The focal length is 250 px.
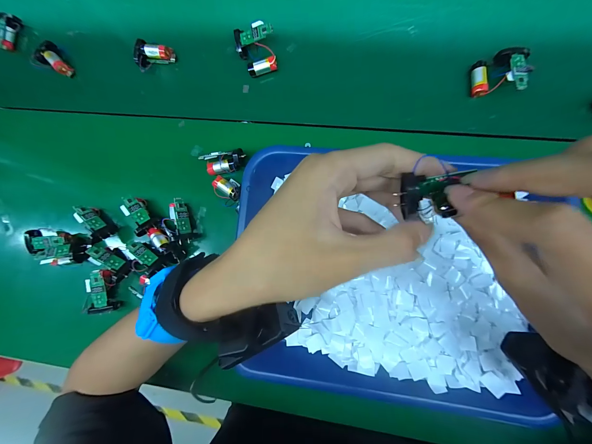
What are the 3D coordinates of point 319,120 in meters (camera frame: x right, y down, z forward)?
(0.035, -0.147, 0.369)

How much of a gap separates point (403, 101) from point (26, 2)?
591 mm

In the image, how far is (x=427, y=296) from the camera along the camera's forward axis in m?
0.259

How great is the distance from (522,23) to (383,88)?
0.162 metres

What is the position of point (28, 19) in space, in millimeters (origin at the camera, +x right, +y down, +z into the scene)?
(-411, -312, 391)

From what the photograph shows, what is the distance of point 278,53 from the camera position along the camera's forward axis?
0.332 m

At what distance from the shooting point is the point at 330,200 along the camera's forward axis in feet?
0.427

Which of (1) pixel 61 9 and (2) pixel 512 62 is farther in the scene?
(1) pixel 61 9

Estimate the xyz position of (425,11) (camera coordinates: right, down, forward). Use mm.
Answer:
(159, -260, 313)

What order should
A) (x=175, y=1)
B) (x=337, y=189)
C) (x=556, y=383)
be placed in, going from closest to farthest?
(x=337, y=189), (x=556, y=383), (x=175, y=1)

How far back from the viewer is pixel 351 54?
1.106 ft

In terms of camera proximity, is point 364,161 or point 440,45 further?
point 440,45

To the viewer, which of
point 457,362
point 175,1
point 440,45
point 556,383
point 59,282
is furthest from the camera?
point 59,282

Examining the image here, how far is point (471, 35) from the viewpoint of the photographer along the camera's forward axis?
30.2 centimetres

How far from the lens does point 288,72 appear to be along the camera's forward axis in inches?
13.39

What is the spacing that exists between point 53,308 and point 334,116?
592 mm

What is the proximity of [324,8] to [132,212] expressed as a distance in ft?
1.170

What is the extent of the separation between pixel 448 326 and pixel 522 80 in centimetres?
27.5

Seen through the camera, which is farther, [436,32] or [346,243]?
[436,32]

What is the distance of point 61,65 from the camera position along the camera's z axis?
35.7 cm

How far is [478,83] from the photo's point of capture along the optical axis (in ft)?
0.950

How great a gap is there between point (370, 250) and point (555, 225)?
0.227 ft

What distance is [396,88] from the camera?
1.108 ft
